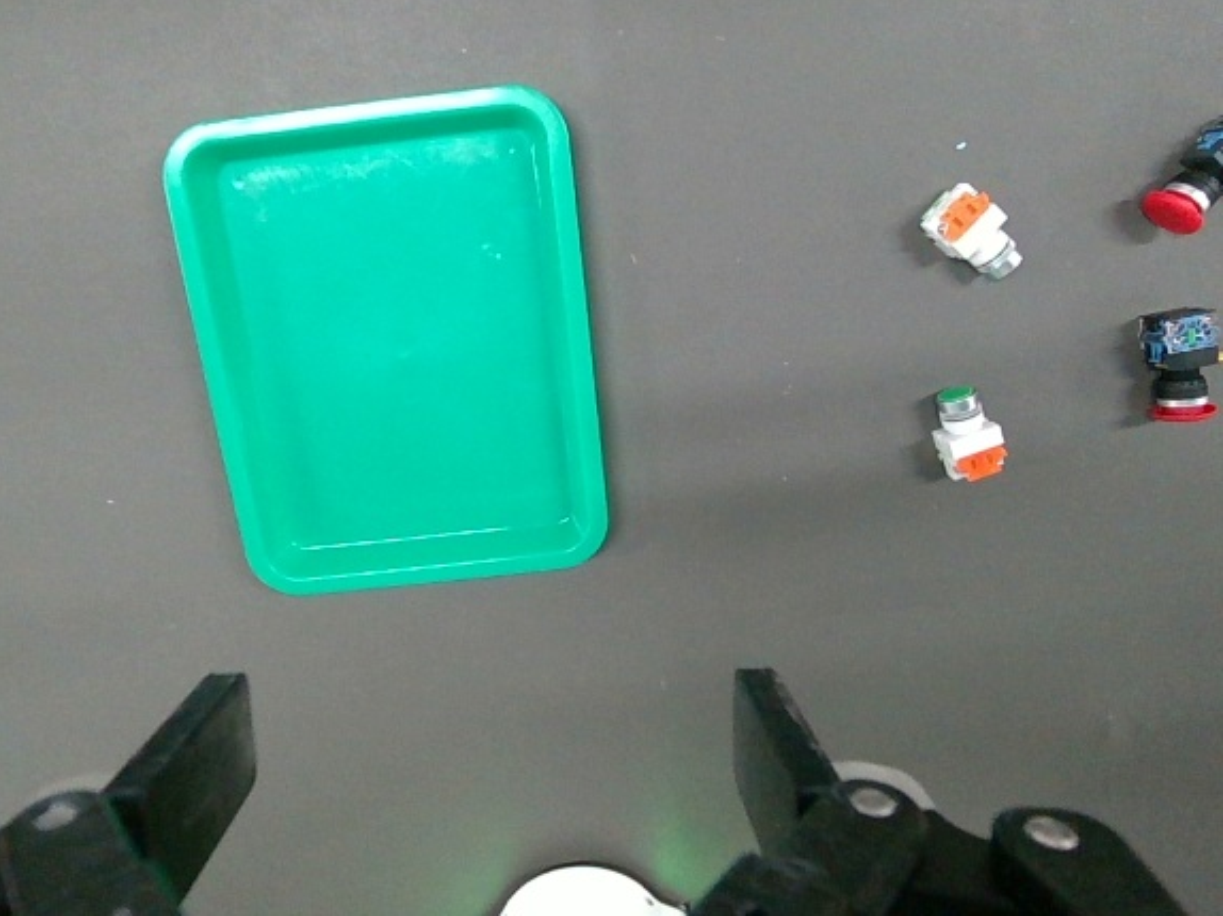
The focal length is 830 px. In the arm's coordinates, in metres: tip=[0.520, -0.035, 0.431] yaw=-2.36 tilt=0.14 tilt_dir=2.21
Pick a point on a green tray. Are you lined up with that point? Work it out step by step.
Green tray: pixel (382, 267)
Going straight down, the gripper lands at: (544, 366)
Offset right in the image ~ -0.109 m
Offset up in the image ~ 0.072 m
Image right, in the arm's axes = (cos(yaw), sin(yaw)) = (cos(-2.36), sin(-2.36)) = (-0.710, -0.704)
Image up, in the arm's axes = (-sin(yaw), cos(yaw)) = (0.704, -0.710)
Move = offset right * image right + offset up * image up = -0.109 * (-0.710, -0.704) + 0.072 * (0.704, -0.710) = (0.128, 0.026) m
New position = tip + move = (0.520, -0.035) + (0.128, 0.026) = (0.648, -0.009) m
Distance to move = sqrt(0.128**2 + 0.026**2) = 0.131 m
Lined up (within 0.02 m)? 0.131 >= 0.02, so no
